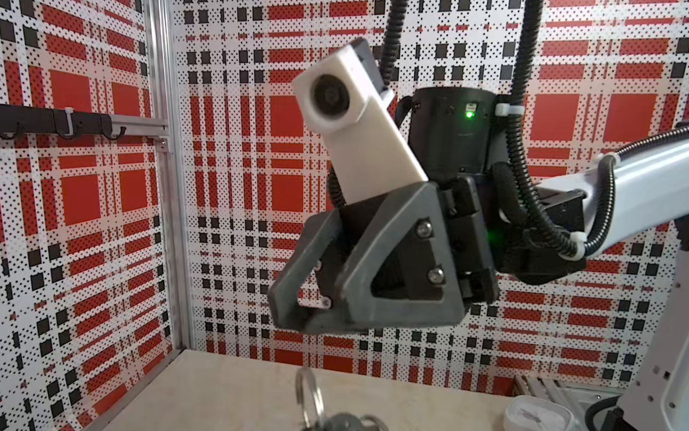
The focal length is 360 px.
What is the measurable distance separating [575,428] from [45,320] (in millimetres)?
818

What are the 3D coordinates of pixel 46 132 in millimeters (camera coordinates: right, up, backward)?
(-389, 99, -455)

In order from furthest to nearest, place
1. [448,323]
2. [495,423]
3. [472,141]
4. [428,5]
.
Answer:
[428,5]
[495,423]
[472,141]
[448,323]

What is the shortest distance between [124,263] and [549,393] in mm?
835

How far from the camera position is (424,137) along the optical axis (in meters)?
0.26

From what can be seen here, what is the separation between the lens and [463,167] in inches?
9.93

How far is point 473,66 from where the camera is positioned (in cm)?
65.3

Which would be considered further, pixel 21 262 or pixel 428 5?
pixel 428 5

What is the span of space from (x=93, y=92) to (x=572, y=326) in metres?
0.93

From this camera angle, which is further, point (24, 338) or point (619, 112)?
point (619, 112)

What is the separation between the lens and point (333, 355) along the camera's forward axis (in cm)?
78.8

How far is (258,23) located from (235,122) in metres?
0.17

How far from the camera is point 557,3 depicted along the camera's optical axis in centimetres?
62.1

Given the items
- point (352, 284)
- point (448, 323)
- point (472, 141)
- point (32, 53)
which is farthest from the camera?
point (32, 53)

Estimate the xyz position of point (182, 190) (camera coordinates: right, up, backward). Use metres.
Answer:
(-0.353, 0.048, -0.770)

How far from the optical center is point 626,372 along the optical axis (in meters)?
0.71

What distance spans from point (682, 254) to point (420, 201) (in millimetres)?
386

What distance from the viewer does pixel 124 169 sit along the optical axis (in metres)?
0.64

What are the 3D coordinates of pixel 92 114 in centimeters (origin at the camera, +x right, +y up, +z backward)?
(-37.6, 13.9, -52.7)

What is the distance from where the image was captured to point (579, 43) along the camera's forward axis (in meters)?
0.63

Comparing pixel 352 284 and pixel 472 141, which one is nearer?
pixel 352 284

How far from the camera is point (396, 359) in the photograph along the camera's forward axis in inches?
30.25

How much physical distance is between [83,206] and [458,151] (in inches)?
23.22
